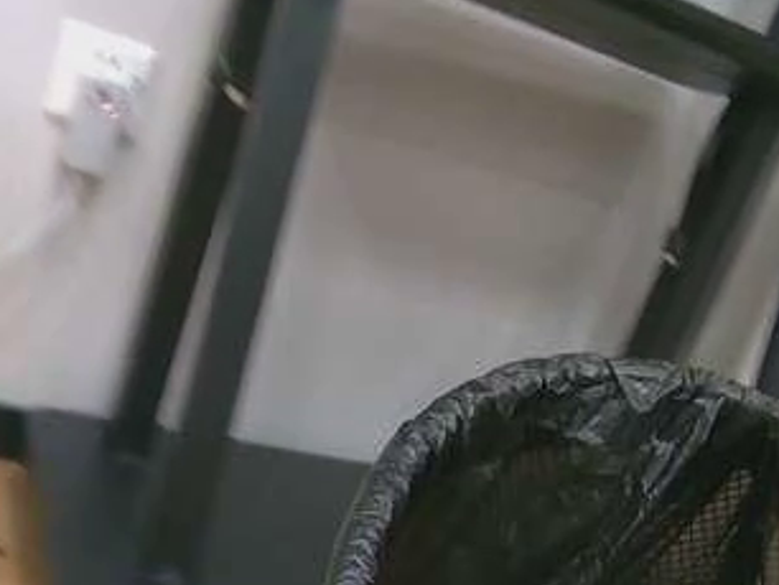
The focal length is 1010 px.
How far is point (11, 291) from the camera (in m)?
0.974
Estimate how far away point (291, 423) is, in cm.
110.5
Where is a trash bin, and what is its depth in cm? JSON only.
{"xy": [749, 571], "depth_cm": 26.0}
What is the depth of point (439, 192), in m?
1.039
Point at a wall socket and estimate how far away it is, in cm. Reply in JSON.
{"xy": [95, 54], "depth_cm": 89.8}
